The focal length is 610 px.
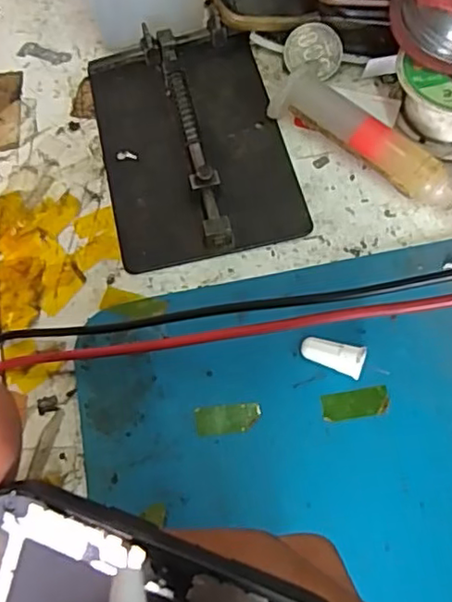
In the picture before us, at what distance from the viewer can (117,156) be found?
0.882 ft

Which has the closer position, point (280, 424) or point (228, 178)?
point (280, 424)

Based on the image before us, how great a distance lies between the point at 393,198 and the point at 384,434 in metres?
0.10

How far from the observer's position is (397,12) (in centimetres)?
25.3

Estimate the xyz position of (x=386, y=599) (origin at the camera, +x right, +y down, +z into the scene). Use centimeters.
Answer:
(5.1, 9.5, 20.1)

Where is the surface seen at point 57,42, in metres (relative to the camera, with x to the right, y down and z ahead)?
(-0.085, -0.132, 0.301)

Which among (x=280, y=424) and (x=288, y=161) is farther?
(x=288, y=161)

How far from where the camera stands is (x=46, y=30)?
0.30 metres

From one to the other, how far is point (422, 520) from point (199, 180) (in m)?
0.15

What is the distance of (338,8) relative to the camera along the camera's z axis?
0.26m

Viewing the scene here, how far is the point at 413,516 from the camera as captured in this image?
0.683 feet

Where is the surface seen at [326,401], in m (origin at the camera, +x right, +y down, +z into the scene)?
(0.036, 0.036, 0.224)

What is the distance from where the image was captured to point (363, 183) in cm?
26.3

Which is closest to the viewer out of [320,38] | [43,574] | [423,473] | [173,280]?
[43,574]

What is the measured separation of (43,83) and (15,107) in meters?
0.02

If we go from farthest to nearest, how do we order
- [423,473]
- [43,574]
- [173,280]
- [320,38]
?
[320,38], [173,280], [423,473], [43,574]

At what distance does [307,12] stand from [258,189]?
9.3 cm

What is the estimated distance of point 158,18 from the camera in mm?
279

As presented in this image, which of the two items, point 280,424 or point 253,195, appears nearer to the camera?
point 280,424

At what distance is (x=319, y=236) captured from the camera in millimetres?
252

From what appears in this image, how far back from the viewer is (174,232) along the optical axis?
0.25 m

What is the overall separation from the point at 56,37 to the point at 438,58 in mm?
185

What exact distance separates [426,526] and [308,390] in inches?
2.29
